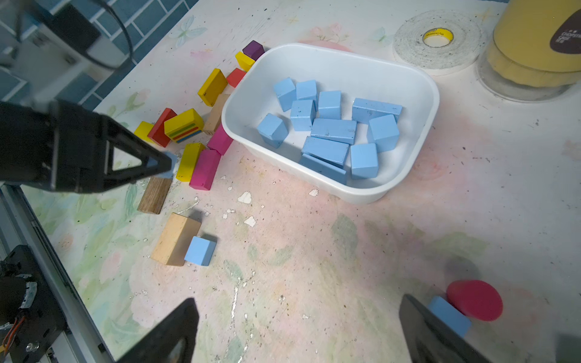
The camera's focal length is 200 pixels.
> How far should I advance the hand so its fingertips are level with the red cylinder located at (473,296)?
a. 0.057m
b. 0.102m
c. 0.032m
a
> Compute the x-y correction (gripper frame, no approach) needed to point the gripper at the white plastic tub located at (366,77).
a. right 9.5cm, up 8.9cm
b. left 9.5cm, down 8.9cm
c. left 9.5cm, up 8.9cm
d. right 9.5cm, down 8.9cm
a
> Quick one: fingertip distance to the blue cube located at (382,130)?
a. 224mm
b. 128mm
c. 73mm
a
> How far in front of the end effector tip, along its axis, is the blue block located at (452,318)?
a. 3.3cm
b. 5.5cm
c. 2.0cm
b
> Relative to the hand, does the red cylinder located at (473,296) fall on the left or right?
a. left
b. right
b
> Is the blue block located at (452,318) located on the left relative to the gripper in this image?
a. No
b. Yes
a
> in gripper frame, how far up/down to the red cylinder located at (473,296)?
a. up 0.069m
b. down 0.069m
b
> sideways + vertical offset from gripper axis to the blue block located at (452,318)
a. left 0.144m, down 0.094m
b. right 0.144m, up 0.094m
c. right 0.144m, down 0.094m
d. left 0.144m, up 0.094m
c
